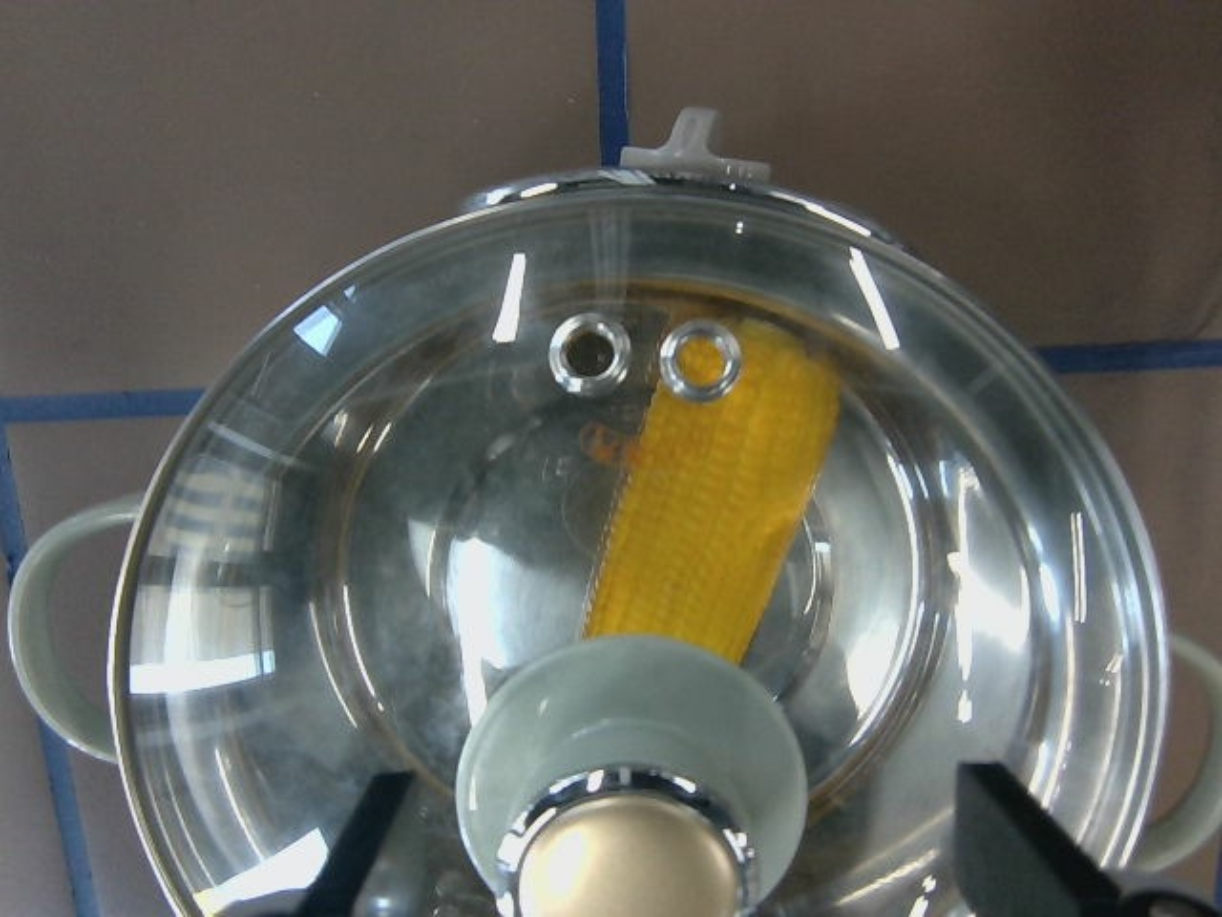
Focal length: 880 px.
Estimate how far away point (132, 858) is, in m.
0.37
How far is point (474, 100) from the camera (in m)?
0.30
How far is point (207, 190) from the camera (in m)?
0.31
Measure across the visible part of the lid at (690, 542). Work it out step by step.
True size ≈ 21.8 cm
Edges: (131, 545), (1143, 540)
Size in pixels = √((1143 − 131)² + (545 − 540)²) = 1012 px
